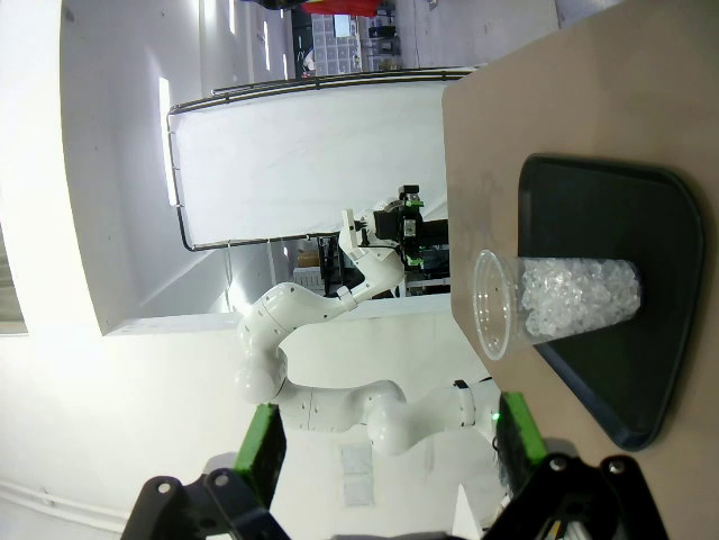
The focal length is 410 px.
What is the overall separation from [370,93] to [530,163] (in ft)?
6.459

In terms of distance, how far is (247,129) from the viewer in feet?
7.359

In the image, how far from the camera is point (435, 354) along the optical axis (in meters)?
1.963

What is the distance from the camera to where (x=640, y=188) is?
28.9 centimetres

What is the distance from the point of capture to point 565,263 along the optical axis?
309mm

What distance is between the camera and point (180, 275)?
309.4 cm

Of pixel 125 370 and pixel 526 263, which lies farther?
pixel 125 370

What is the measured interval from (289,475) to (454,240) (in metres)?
1.916

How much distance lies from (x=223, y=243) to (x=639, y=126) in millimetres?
2403

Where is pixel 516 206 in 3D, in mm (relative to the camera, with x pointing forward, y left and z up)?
(578, -240, 117)

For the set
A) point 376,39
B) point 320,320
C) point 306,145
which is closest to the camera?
point 320,320

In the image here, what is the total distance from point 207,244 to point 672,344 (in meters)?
2.476

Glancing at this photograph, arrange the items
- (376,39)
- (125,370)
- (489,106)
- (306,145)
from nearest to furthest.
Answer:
1. (489,106)
2. (125,370)
3. (306,145)
4. (376,39)

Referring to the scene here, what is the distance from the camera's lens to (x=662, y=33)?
20.9cm

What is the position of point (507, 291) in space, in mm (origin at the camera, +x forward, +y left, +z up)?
(285, -110, -7)

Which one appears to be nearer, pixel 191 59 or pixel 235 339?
pixel 235 339

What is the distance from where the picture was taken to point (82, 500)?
2.114m

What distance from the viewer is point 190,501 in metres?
0.090

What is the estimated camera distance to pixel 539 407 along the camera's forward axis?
546 millimetres

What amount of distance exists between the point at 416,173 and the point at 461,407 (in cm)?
168.6

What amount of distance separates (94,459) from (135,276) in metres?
1.271

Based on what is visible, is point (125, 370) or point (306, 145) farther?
point (306, 145)

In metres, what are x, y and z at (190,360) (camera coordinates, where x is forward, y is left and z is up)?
(1.932, 0.878, -0.403)
